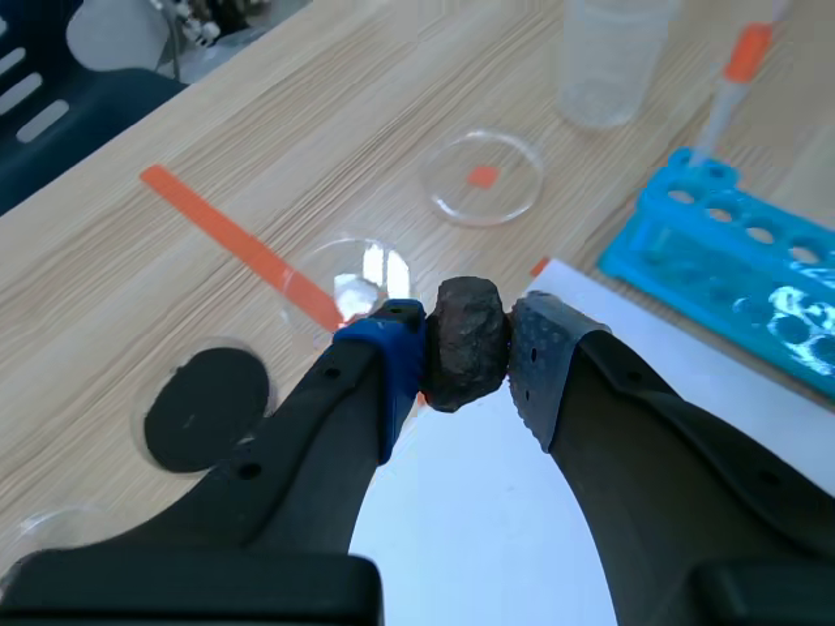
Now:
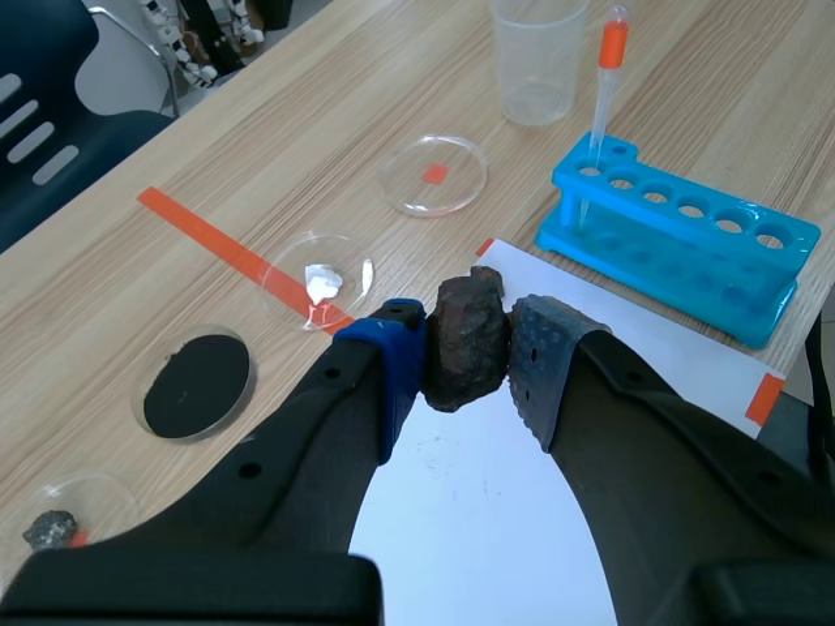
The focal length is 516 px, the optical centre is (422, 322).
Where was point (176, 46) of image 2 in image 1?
[178, 0]
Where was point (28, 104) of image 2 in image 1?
[14, 52]
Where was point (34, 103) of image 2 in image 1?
[21, 51]
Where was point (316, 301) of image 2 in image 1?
[346, 318]
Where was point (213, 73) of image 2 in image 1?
[215, 31]
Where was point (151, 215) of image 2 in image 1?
[156, 199]
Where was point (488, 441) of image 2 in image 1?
[546, 500]
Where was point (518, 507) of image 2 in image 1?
[581, 583]
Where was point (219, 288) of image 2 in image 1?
[233, 292]
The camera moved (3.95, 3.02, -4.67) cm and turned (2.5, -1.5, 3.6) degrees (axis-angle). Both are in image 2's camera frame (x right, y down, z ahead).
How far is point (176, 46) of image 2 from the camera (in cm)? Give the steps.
Same point in image 1: (178, 0)
Lens distortion: small
With the camera's turn undone = (178, 0) rotated by (-2.5, 1.5, -3.6) degrees = (182, 49)
Parallax in x = 182 - 176 = 6 px, too small to triangulate
Estimated depth ≈ 167.2 cm
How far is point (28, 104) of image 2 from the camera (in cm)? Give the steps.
Same point in image 1: (14, 52)
Lens distortion: small
With the camera's turn undone = (14, 52) rotated by (-2.5, 1.5, -3.6) degrees = (29, 110)
Parallax in y = 110 - 104 = 6 px, too small to triangulate
Estimated depth ≈ 95.5 cm
